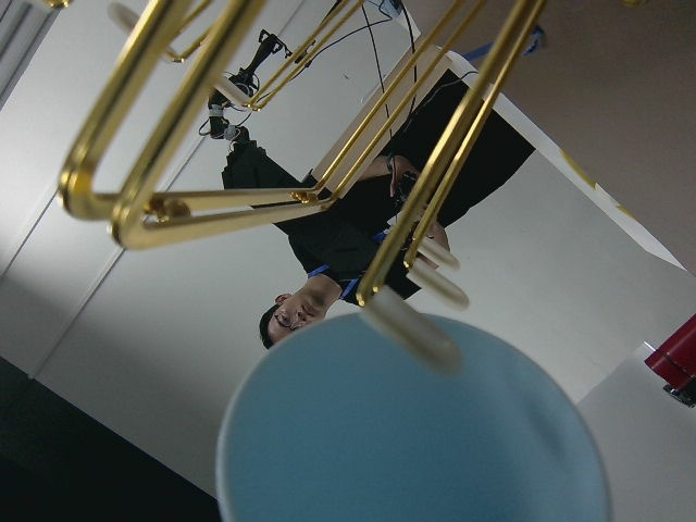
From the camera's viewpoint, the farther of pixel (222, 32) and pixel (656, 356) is pixel (656, 356).
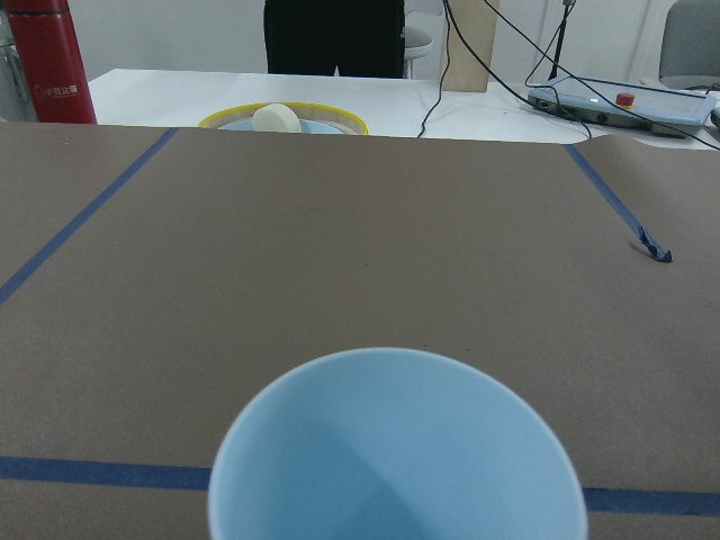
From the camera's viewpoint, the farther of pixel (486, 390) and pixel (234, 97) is pixel (234, 97).
